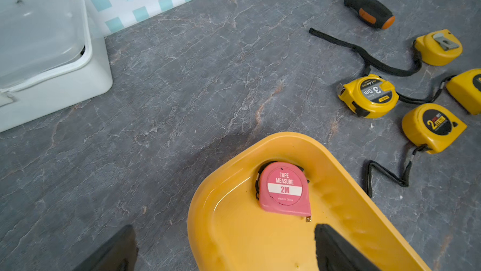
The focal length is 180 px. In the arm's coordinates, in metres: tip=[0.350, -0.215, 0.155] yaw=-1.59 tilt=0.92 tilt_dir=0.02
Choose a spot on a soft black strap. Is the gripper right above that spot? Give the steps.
Soft black strap: at (371, 62)
Going straight down, the gripper lands at: (228, 231)
Gap right in the picture ≈ 0.242 m
Gap up in the picture ≈ 0.234 m
Picture right, in the arm's axes = (cos(yaw), sin(yaw)) = (cos(-1.59), sin(-1.59)) = (-0.019, -1.000)
Picture up, in the arm's axes = (-sin(yaw), cos(yaw)) = (1.000, -0.019)
Move = gap right × picture right + gap up × picture up = 0.242 × (-0.019, -1.000) + 0.234 × (1.000, -0.019) = (0.229, -0.246) m
Target = tip + move = (0.350, -0.215) + (0.229, -0.246) = (0.579, -0.461) m
Distance to move = √(0.229² + (-0.246)²) = 0.336 m
Lined up (within 0.02 m)? 0.336 ≥ 0.02, so no
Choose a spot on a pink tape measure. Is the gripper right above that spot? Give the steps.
Pink tape measure: at (281, 185)
Going straight down, the gripper lands at: (228, 231)
Gap right in the picture ≈ 0.064 m
Gap up in the picture ≈ 0.046 m
Picture right, in the arm's axes = (cos(yaw), sin(yaw)) = (cos(-1.59), sin(-1.59)) = (-0.019, -1.000)
Picture up, in the arm's axes = (-sin(yaw), cos(yaw)) = (1.000, -0.019)
Move = gap right × picture right + gap up × picture up = 0.064 × (-0.019, -1.000) + 0.046 × (1.000, -0.019) = (0.045, -0.065) m
Target = tip + move = (0.350, -0.215) + (0.045, -0.065) = (0.395, -0.280) m
Distance to move = √(0.045² + (-0.065)²) = 0.079 m
Lined up (within 0.02 m)? 0.079 ≥ 0.02, so no
